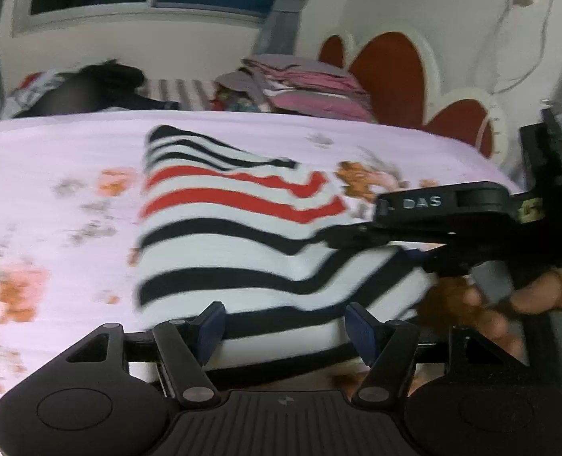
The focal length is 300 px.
Query: Taking 70 inches as the threshold, is the spot at column 134, row 90 beyond it from the camera? Return a boolean.
Result: False
Query: Taking 90 inches as the threshold, is the spot at column 253, row 68 beyond it from the camera? Return a boolean.
Result: False
Query: Taking 6 inches as the threshold, is the spot at column 36, row 154 beyond it from the camera? Return a boolean.
Result: True
Query: Taking 30 inches as the threshold, is the spot at column 207, row 62 beyond it from the camera? Return a boolean.
Result: True
Query: Taking 100 inches as the threshold, is the spot at column 234, row 23 beyond it from the camera? Return a boolean.
Result: False
